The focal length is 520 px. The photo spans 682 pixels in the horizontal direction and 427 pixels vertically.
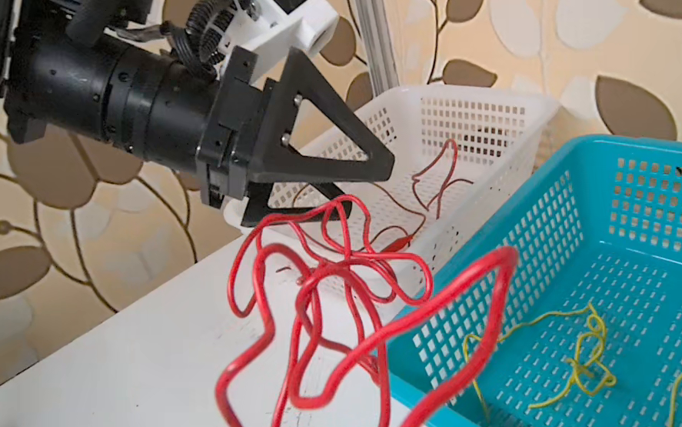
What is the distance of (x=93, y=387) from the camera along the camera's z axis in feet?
1.901

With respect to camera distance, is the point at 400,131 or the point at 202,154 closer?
the point at 202,154

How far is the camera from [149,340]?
61.9cm

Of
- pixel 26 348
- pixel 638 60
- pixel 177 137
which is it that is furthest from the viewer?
pixel 26 348

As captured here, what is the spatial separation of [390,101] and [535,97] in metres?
0.211

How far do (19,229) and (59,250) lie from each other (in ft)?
0.168

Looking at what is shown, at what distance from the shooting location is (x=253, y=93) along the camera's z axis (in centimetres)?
28.0

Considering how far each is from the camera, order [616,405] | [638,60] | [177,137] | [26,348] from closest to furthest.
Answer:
[177,137]
[616,405]
[638,60]
[26,348]

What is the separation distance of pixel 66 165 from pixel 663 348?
68.5 centimetres

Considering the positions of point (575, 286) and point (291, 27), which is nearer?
point (291, 27)

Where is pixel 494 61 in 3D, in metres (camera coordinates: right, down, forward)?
(0.214, -0.194, 0.709)

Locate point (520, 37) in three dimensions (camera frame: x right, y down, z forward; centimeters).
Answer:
(23.2, -20.9, 65.7)

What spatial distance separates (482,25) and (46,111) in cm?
56.3

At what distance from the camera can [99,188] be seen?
0.706 m

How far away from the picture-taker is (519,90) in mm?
693

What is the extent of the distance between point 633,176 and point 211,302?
49.0 centimetres

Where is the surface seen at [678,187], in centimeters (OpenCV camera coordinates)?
(31.6, -2.2, 46.2)

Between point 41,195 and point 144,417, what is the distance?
0.311 meters

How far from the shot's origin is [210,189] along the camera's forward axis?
320 mm

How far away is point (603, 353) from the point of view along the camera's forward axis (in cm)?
42.4

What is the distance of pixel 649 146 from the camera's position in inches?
18.62

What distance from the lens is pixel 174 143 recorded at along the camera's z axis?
0.976 ft

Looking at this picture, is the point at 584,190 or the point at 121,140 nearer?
the point at 121,140
